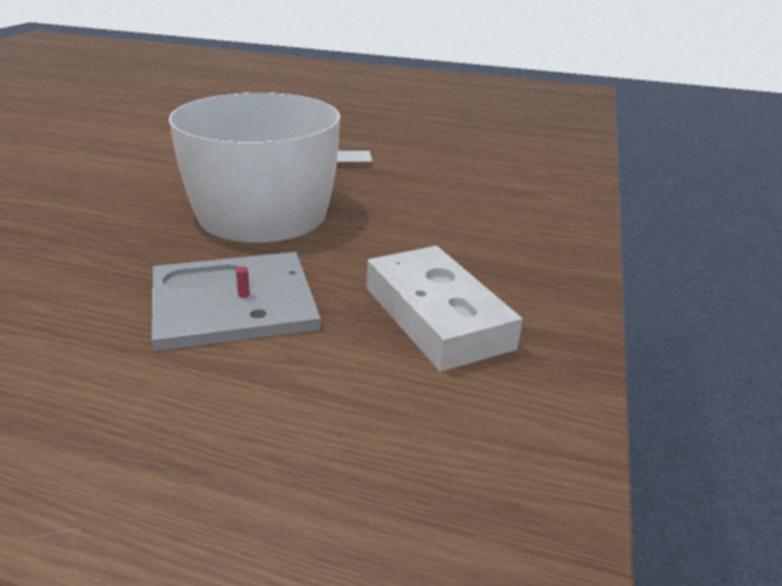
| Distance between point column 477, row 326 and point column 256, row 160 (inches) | 10.1 |
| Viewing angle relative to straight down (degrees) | 58 |
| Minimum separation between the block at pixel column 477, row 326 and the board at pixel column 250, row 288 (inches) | 2.1 |
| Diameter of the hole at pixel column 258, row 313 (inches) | 0.5 |
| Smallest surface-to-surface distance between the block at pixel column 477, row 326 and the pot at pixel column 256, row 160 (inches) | 4.4 |
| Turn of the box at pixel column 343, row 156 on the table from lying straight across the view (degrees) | 6 |
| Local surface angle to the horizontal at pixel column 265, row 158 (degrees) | 88 |
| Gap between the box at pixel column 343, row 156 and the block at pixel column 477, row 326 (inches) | 10.8 |
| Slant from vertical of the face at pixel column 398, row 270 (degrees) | 90 |
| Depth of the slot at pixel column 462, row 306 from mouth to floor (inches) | 0.3 |
